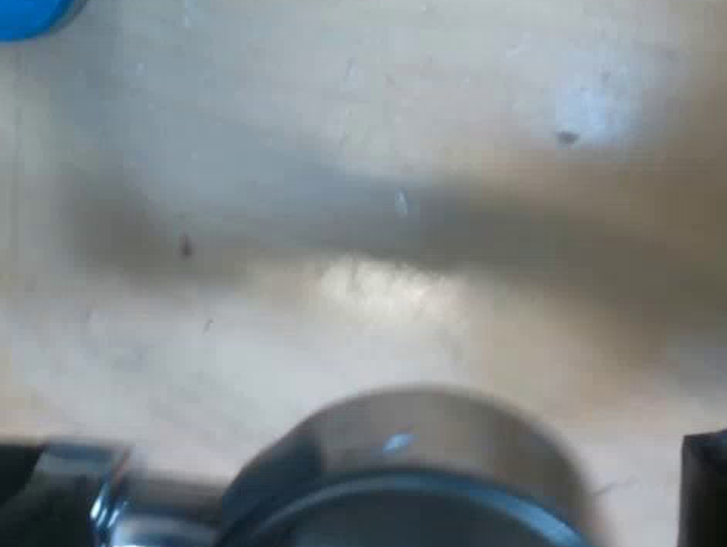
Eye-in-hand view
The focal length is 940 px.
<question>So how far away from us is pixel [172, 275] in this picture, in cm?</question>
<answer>25.4</answer>
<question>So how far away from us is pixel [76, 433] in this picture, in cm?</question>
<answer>27.9</answer>
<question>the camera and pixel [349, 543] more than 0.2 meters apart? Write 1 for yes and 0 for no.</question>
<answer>0</answer>
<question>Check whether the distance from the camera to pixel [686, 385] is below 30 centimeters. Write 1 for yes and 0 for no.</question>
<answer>1</answer>
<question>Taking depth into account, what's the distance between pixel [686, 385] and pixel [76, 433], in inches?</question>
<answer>6.8</answer>
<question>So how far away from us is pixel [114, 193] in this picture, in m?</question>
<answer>0.254</answer>
